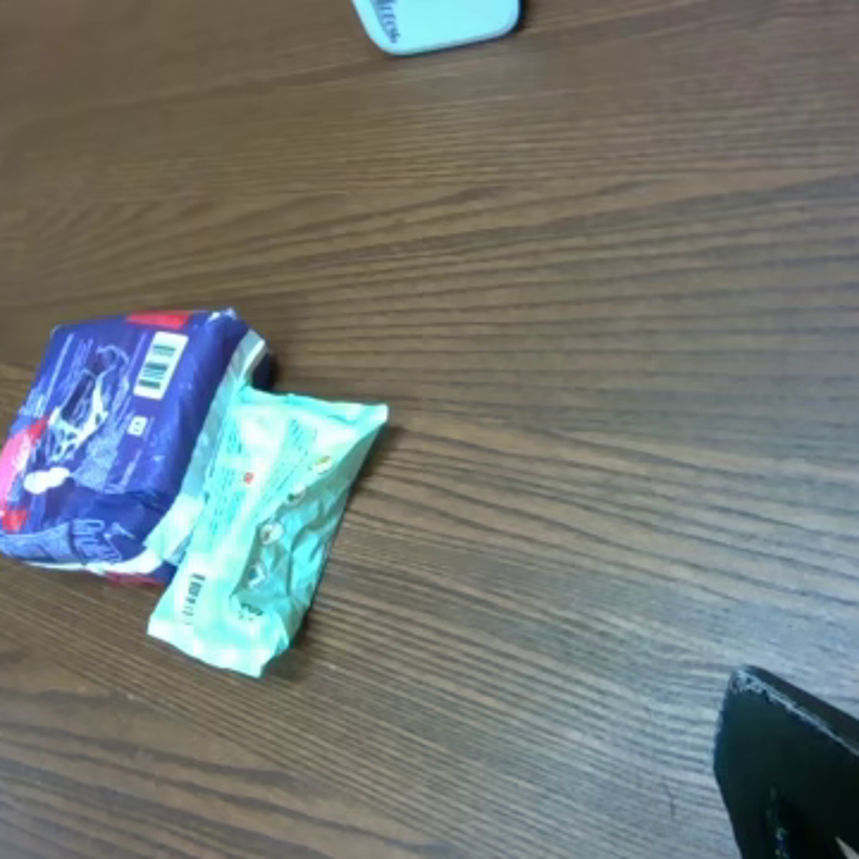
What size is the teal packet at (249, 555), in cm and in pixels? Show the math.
Actual size ≈ 12.2 cm
Endpoints: (205, 662), (314, 399)
Size in pixels = √((314 - 205)² + (662 - 399)²) = 285 px
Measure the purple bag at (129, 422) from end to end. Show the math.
Actual size ≈ 13.0 cm
Endpoints: (65, 568), (178, 313)
Size in pixels = √((178 - 65)² + (568 - 313)²) = 279 px
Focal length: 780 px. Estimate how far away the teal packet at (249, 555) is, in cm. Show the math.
Distance = focal length × actual size / size in pixels = 780 × 12.2 / 285 = 33.4 cm
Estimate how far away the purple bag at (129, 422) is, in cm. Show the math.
Distance = focal length × actual size / size in pixels = 780 × 13.0 / 279 = 36.3 cm
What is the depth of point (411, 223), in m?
0.39
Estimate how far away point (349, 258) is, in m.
0.41
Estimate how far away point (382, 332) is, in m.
0.38
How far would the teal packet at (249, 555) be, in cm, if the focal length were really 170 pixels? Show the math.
Distance = focal length × actual size / size in pixels = 170 × 12.2 / 285 = 7.3 cm
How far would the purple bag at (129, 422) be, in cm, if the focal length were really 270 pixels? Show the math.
Distance = focal length × actual size / size in pixels = 270 × 13.0 / 279 = 12.6 cm
